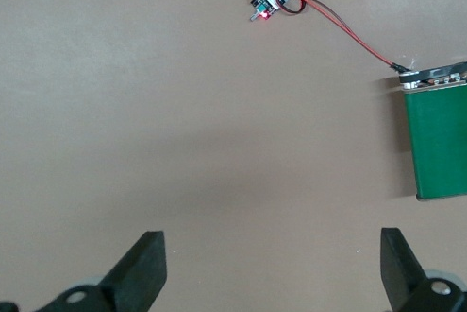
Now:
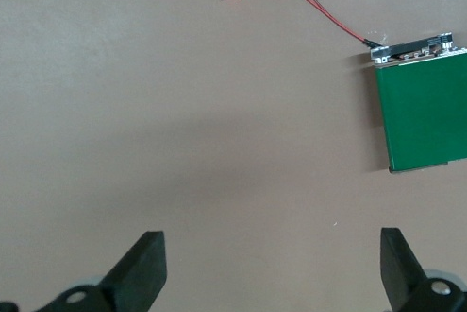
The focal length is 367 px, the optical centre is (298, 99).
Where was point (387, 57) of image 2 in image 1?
[417, 82]
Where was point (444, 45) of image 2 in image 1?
out of view
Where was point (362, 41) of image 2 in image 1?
[390, 65]
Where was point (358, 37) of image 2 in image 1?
[386, 61]
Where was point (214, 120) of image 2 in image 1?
[239, 141]
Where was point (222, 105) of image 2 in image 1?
[247, 126]
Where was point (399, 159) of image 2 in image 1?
[427, 186]
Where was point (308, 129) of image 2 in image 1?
[333, 152]
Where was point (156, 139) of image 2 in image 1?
[180, 158]
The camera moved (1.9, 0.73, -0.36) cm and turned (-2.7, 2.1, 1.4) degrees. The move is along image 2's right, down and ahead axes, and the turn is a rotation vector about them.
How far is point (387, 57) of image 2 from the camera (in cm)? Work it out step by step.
In image 1: (417, 82)
Lens distortion: small
Without the rotation = (417, 82) rotated by (2.7, -2.1, -1.4) degrees = (402, 62)
Disparity in x = 402 - 387 = 15 px
Pixels from centre = 402 - 298 = 104 px
Depth = (focal length · move right - pixels from centre · move ahead) / disparity = (367 · 1.9 - 104 · (-0.36)) / 15 = (697.3 - (-37.44)) / 15 = 734.74 / 15 = 49.0 cm
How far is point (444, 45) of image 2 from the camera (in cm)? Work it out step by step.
In image 1: out of view, so can't triangulate
Depth ≈ 51.8 cm
